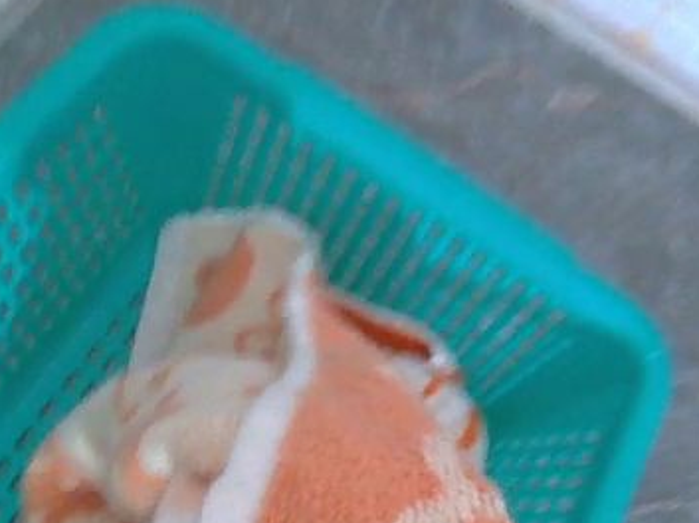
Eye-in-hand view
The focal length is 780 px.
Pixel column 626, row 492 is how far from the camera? ~27.9 centimetres
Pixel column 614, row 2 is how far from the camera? ~52.1 centimetres
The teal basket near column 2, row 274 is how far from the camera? ~30.7 centimetres
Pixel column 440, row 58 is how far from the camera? ~47.8 centimetres
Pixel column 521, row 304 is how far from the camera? ~32.6 centimetres
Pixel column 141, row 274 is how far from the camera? ~38.2 centimetres
